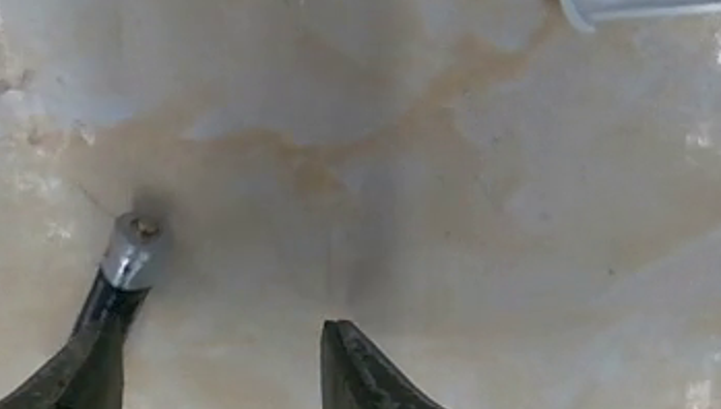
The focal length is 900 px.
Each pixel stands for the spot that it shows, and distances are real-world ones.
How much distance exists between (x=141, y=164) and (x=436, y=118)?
0.05m

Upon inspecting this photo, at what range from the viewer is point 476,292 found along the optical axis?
152 millimetres

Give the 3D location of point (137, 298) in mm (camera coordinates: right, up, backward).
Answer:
(-40, -17, -154)

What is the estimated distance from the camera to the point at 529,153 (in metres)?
0.14

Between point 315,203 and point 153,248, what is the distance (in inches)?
1.12

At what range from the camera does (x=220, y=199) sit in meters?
0.14

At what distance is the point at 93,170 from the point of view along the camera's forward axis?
0.471ft

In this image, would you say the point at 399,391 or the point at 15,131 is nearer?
the point at 399,391

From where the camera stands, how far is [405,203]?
0.14 m

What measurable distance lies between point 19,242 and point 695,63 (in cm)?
11.1

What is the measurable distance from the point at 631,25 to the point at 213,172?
0.214 ft

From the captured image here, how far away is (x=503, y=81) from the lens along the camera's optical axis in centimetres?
13.4

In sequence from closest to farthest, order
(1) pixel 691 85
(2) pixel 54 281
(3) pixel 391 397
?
(3) pixel 391 397, (1) pixel 691 85, (2) pixel 54 281

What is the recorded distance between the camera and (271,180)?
5.63 inches

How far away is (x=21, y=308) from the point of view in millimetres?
159

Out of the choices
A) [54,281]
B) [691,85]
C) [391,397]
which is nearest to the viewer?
[391,397]

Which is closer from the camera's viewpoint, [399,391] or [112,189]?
[399,391]

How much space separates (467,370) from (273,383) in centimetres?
3.5

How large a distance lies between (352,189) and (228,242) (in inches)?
0.92

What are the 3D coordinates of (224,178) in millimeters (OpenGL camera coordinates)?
(-22, 4, -143)

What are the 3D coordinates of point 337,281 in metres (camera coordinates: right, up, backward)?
(-0.004, -0.013, -0.152)

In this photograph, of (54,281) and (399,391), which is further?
(54,281)

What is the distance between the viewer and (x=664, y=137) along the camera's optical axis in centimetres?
13.7
